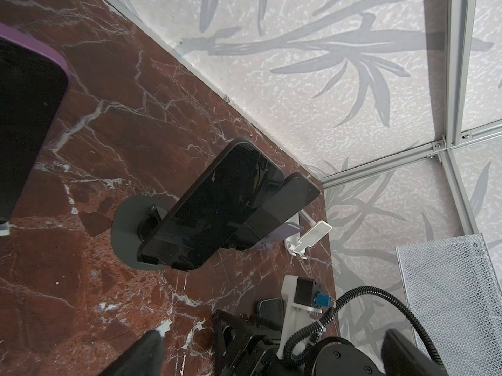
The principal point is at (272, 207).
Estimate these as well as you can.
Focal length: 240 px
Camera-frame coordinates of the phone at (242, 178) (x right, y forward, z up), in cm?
(-2.7, 21.2, 2.6)
